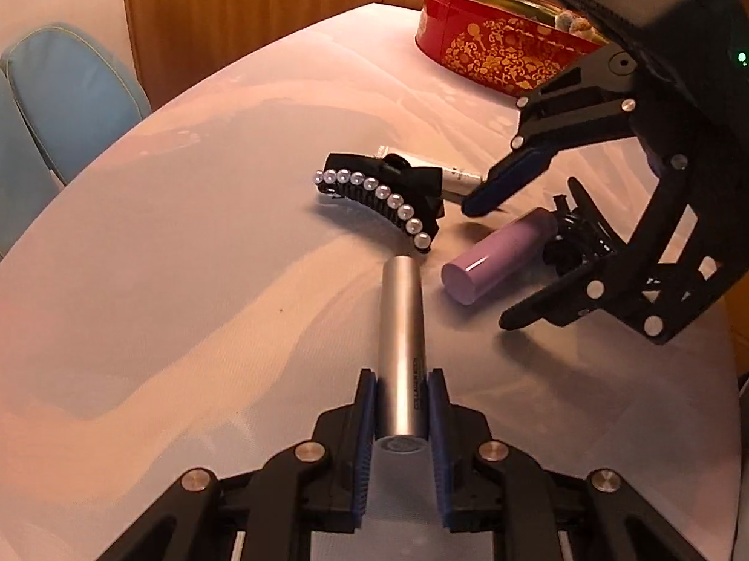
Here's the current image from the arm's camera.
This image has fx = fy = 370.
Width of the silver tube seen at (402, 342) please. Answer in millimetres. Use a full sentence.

The breadth of the silver tube seen at (402, 342) is about 16 mm.

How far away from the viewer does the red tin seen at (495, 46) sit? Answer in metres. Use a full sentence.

Looking through the camera, the red tin seen at (495, 46) is about 0.286 m away.

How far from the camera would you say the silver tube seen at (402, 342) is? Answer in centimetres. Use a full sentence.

Measured from the camera, the silver tube seen at (402, 342) is 12.8 cm away.

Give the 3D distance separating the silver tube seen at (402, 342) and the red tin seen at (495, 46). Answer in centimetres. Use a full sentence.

In the real scene, the silver tube seen at (402, 342) and the red tin seen at (495, 46) are separated by 30.7 cm, point to point.

